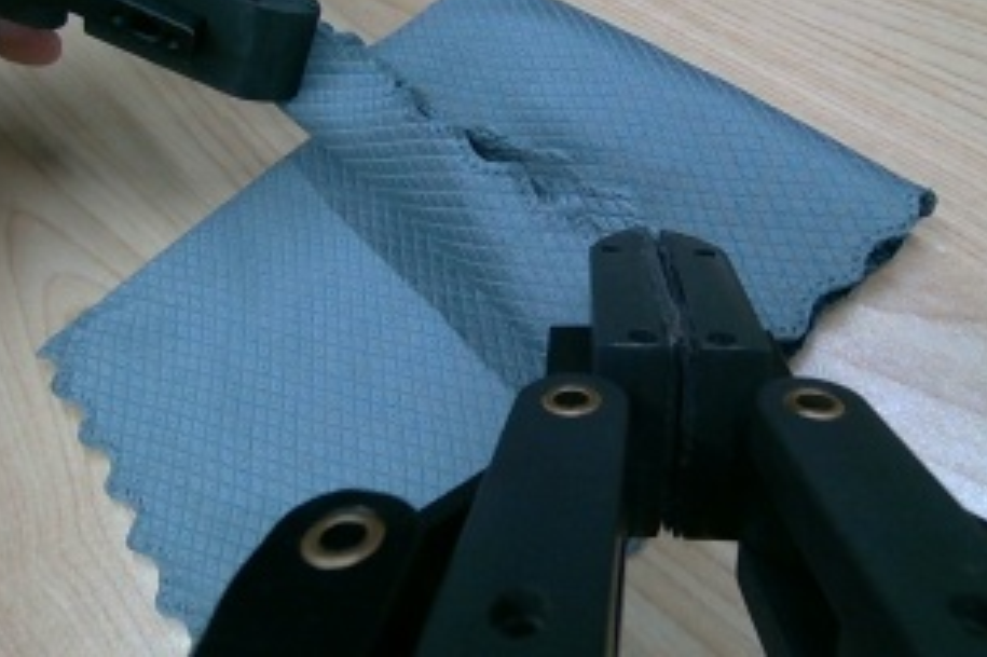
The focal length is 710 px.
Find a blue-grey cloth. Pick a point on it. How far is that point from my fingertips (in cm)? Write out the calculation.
Where the fingertips would meet: at (650, 309), depth: about 11.2 cm
Blue-grey cloth: at (302, 364), depth: about 13.9 cm
Forward = object depth - fingertip depth = 13.9 - 11.2 = 2.7 cm
Right of the fingertips: about -6.7 cm
Down from the fingertips: about 1.2 cm
Distance = sqrt(forward^2 + right^2 + down^2) = sqrt(2.7^2 + (-6.7)^2 + 1.2^2) = 7.3 cm
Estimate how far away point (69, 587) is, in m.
0.126
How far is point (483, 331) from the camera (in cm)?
12.7
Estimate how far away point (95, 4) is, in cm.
13.0
